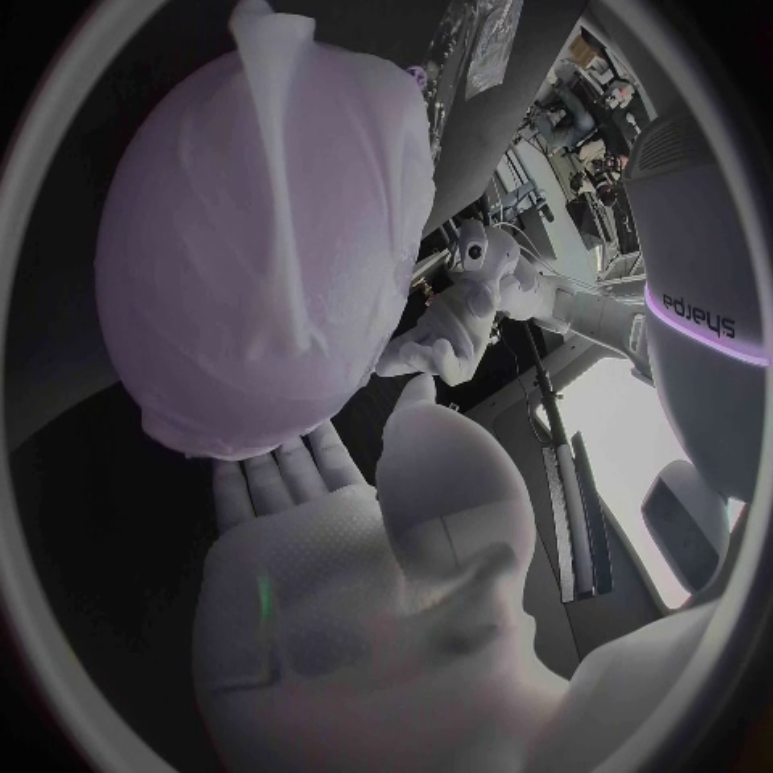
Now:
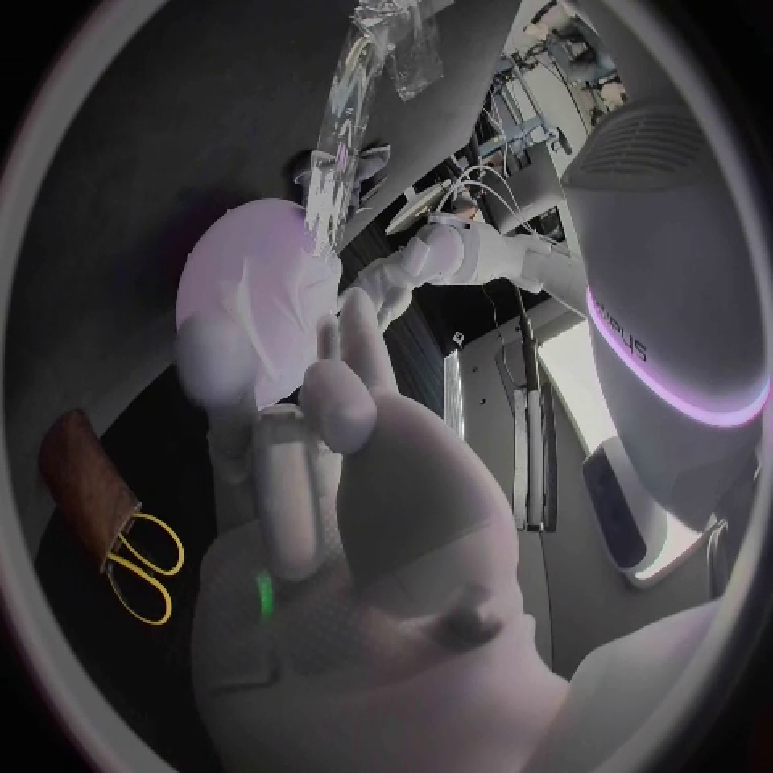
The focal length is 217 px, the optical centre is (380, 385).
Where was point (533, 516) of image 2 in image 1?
[583, 581]
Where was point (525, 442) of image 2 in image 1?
[563, 501]
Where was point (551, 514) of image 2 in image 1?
[603, 574]
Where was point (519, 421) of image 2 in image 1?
[552, 480]
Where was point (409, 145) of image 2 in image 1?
[446, 168]
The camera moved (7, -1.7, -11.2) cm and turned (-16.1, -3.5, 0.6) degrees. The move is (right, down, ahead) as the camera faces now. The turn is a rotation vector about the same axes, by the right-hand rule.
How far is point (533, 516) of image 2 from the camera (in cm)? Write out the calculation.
Match in image 1: (583, 581)
Lens distortion: too large to triangulate
Estimated depth ≈ 44.0 cm
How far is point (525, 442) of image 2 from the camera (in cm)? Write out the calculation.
Match in image 1: (563, 501)
Lens distortion: too large to triangulate
Estimated depth ≈ 53.4 cm
